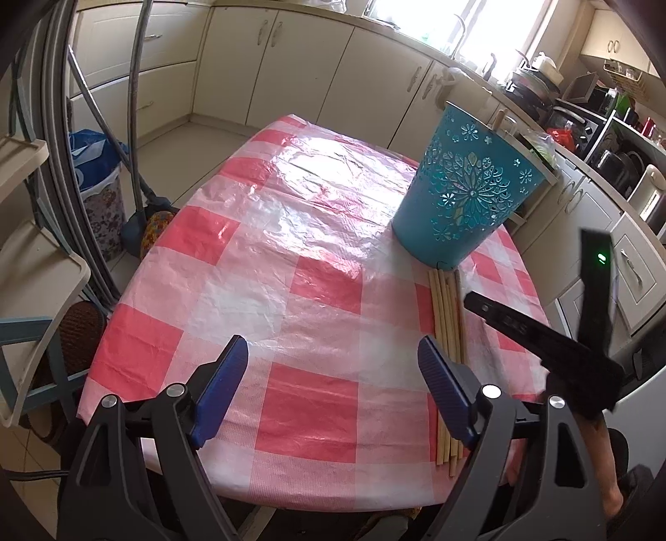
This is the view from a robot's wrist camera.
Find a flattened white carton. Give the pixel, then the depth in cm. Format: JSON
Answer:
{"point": null, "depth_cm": null}
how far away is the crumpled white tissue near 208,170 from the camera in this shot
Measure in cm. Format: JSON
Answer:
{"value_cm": null}
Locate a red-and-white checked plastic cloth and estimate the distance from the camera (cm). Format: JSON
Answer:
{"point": [316, 300], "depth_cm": 18.7}
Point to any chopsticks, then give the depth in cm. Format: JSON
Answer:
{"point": [448, 316], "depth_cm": 22.2}
